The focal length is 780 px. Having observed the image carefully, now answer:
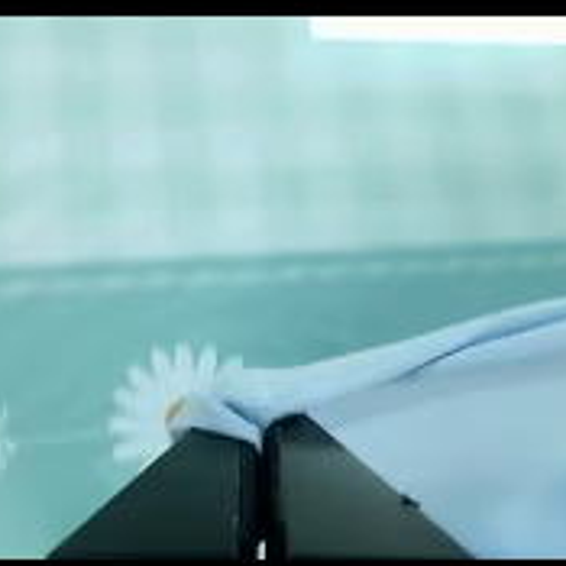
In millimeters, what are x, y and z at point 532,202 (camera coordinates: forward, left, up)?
(678, -215, 70)

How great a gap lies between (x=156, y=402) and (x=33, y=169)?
0.662 ft

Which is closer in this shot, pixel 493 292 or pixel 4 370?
pixel 4 370

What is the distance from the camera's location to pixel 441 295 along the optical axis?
2.065 feet

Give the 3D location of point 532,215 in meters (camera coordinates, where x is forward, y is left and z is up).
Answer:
(0.674, -0.214, 0.058)

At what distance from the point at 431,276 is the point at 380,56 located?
208 mm

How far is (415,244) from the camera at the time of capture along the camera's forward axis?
639 millimetres

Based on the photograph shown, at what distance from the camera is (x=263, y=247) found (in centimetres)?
60.9

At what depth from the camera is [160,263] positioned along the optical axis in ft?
1.920

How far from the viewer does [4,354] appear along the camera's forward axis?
0.541 meters

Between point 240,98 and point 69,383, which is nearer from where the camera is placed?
point 69,383

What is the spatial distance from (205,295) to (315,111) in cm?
19.3

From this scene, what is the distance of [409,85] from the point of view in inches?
27.19

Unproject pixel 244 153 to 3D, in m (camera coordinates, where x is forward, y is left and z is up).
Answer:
(0.632, 0.031, 0.105)

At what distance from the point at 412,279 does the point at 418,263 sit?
16mm

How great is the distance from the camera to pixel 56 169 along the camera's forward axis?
0.593 meters

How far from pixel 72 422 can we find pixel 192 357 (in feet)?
0.314

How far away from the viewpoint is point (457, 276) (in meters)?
0.638

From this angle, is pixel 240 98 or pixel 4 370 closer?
pixel 4 370

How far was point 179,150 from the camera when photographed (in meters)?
0.621

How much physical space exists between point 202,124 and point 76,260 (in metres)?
0.155
